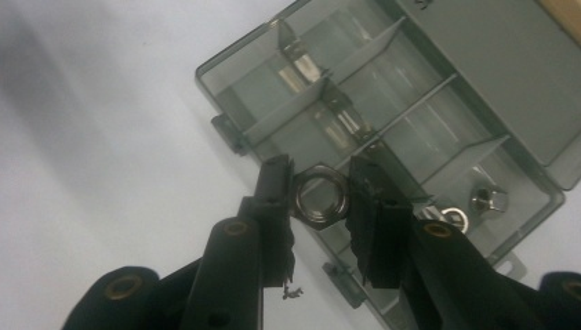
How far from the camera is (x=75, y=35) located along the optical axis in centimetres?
22.0

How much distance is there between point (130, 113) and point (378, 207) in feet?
0.668

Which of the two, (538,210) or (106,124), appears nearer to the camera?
(538,210)

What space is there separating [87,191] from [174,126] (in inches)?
2.90

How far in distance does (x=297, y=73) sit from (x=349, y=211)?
6.20 inches

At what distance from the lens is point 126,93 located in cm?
21.6

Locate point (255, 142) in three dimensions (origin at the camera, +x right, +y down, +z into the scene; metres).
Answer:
(-0.023, -0.015, 0.202)

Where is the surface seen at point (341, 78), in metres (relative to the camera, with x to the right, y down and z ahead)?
(0.036, -0.061, 0.211)

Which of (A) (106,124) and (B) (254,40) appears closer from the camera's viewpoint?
(B) (254,40)

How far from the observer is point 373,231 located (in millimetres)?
70

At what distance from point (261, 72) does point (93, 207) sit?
151 mm

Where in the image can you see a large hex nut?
(322,195)

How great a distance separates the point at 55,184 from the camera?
20.5 cm

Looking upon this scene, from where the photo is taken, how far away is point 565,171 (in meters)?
0.215

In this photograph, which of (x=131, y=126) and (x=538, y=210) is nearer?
(x=538, y=210)

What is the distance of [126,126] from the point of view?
213 millimetres

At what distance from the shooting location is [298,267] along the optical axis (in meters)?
0.205

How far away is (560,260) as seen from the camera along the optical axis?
8.29 inches
